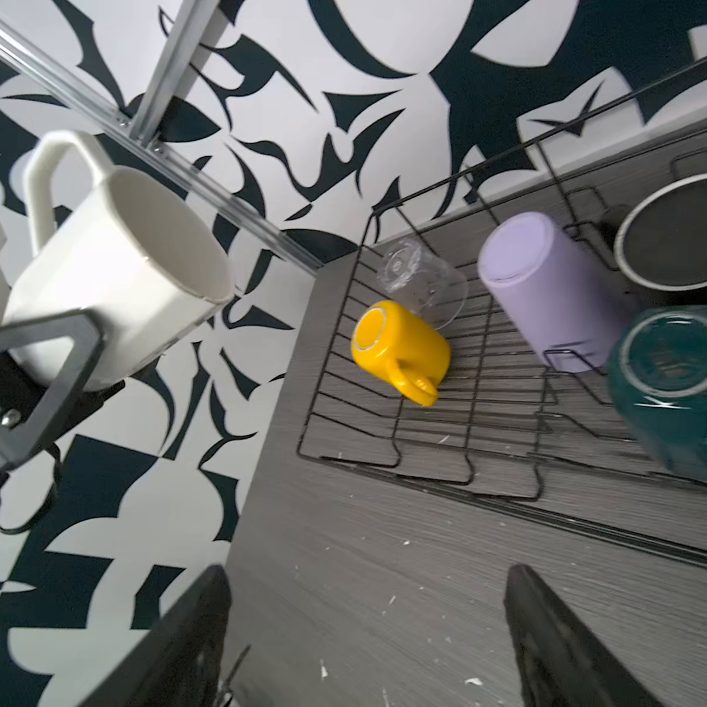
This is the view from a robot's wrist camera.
Teleop question: on the wrist feed, do I drive up or down to aim at the white mug at 132,263?
up
Is the gripper going to be short of the dark-green mug at 690,362 even after moving 8in in the direction it points?
no
Is the black dish rack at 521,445 less than 6in away from the gripper tips or not?
no
Tool tip moves 6.9in along its heading. Still short of the white mug at 132,263 afterwards?
no
Is the yellow mug at 400,349 positioned less than 20in from the arm's fingertips?
yes
Quick one: lateral offset from the jaws to the white mug at 132,263?
left: 4.6in
Sideways distance, fingertips to the dark-green mug at 690,362?
right: 6.3in
